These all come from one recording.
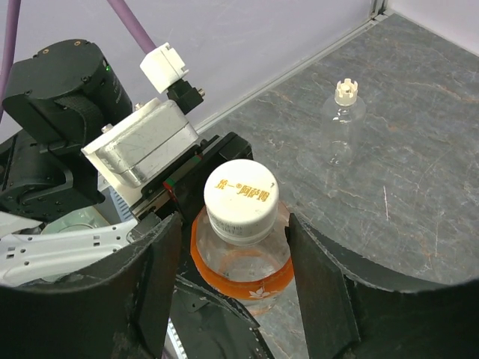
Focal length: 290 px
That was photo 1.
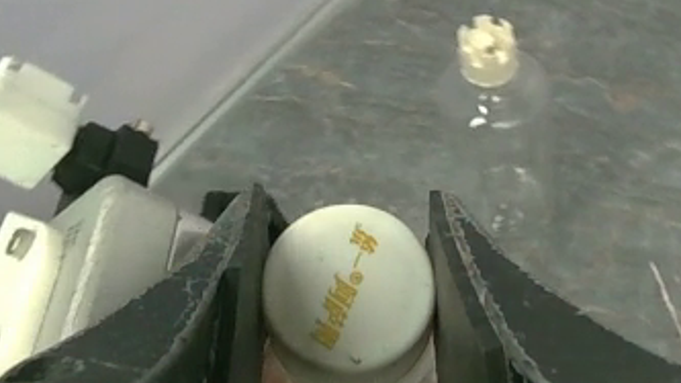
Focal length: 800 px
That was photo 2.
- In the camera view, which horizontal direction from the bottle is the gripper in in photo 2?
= left
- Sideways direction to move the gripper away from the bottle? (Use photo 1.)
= left
